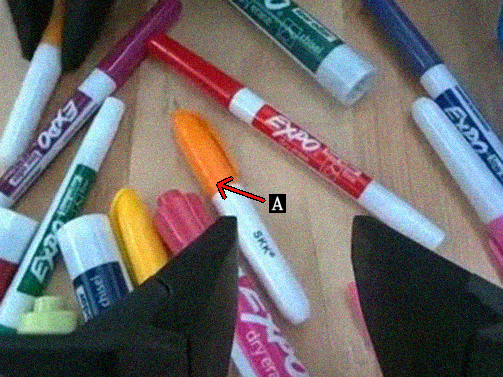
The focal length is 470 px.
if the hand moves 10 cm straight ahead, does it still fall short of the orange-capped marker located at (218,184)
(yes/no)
no

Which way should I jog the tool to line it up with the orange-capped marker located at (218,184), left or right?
left

